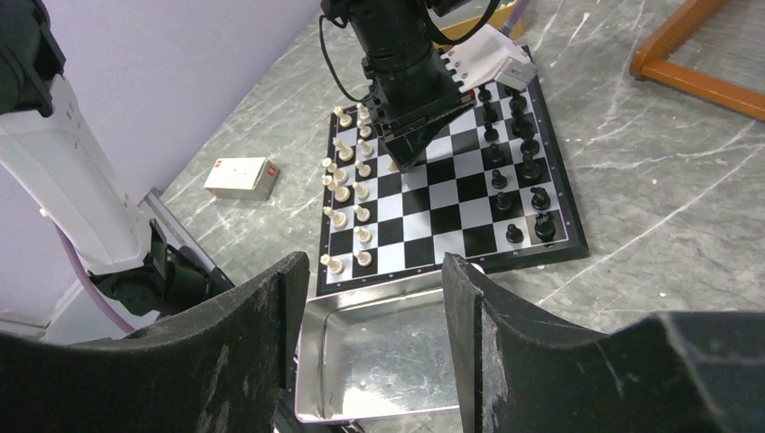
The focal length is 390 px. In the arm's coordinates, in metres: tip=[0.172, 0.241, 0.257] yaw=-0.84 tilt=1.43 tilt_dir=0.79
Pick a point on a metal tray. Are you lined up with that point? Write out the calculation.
Metal tray: pixel (375, 370)
Spot straight below the gripper: (497, 370)
Error right in the picture ≈ -0.118 m
Error up in the picture ≈ 0.008 m
Picture right, in the arm's axes = (cos(yaw), sin(yaw)) = (cos(-0.84), sin(-0.84)) = (0.667, -0.745)
Picture up, in the arm's axes = (-sin(yaw), cos(yaw)) = (0.745, 0.667)
Move = error right · picture right + error up · picture up = -0.118 · (0.667, -0.745) + 0.008 · (0.745, 0.667) = (-0.073, 0.093) m
New position = tip + move = (0.172, 0.241) + (-0.073, 0.093) = (0.099, 0.334) m
Length of the move = √((-0.073)² + 0.093²) = 0.118 m
Lined up (within 0.02 m)? 0.118 ≥ 0.02, so no
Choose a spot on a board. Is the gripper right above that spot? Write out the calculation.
Board: pixel (431, 205)
Spot straight below the gripper: (497, 370)
Error right in the picture ≈ -0.046 m
Error up in the picture ≈ 0.172 m
Picture right, in the arm's axes = (cos(yaw), sin(yaw)) = (cos(-0.84), sin(-0.84)) = (0.667, -0.745)
Picture up, in the arm's axes = (-sin(yaw), cos(yaw)) = (0.745, 0.667)
Move = error right · picture right + error up · picture up = -0.046 · (0.667, -0.745) + 0.172 · (0.745, 0.667) = (0.097, 0.149) m
New position = tip + move = (0.172, 0.241) + (0.097, 0.149) = (0.269, 0.390) m
Length of the move = √(0.097² + 0.149²) = 0.178 m
Lined up (within 0.02 m)? 0.178 ≥ 0.02, so no
